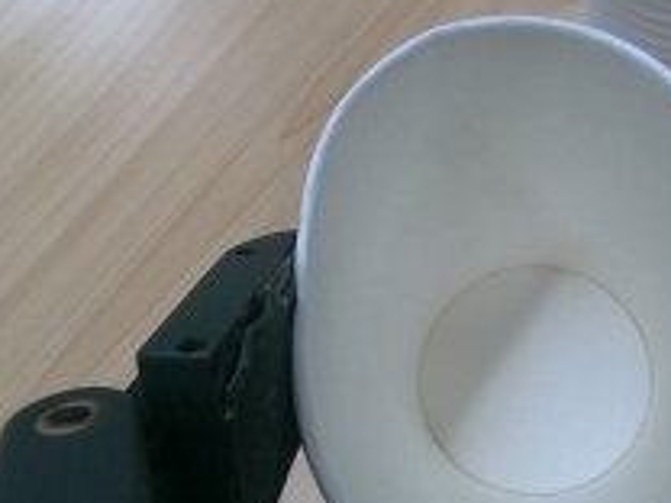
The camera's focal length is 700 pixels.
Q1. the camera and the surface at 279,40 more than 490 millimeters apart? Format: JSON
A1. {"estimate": false}

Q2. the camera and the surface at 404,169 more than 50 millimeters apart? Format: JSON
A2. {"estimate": true}

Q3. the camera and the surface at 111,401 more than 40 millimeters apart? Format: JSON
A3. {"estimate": true}

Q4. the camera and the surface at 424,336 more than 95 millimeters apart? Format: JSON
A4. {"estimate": true}

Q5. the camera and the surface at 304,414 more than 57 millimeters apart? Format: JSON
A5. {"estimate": true}

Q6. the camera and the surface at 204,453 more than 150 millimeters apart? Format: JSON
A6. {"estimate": false}

